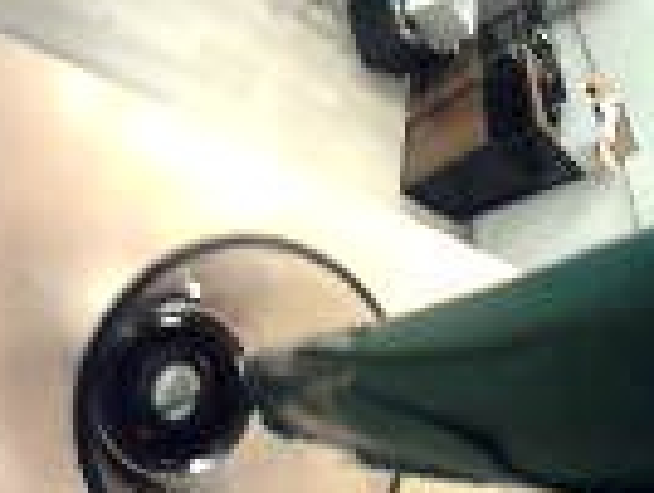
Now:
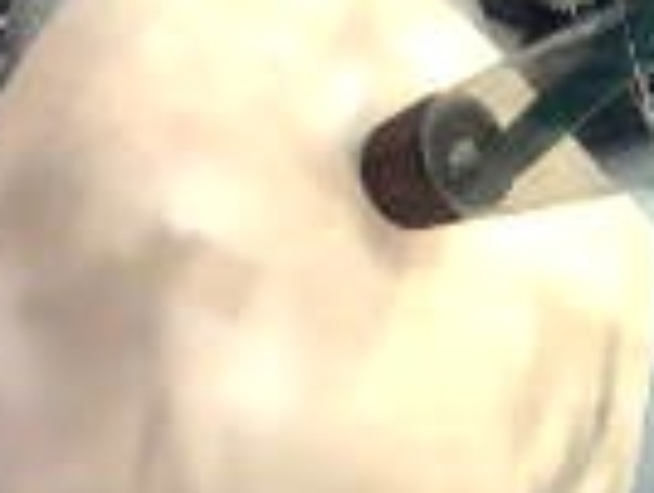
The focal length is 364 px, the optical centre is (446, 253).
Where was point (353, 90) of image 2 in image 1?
[70, 297]
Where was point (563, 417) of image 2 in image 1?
out of view
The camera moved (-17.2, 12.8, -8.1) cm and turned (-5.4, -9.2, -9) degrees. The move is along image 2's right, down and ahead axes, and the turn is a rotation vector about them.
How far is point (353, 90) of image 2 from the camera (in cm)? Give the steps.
Match in image 1: (70, 297)
Lens distortion: too large to triangulate
Depth by eye ≈ 32.9 cm
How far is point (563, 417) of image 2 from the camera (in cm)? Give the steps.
Match in image 1: out of view, so can't triangulate
Depth by eye ≈ 55.1 cm
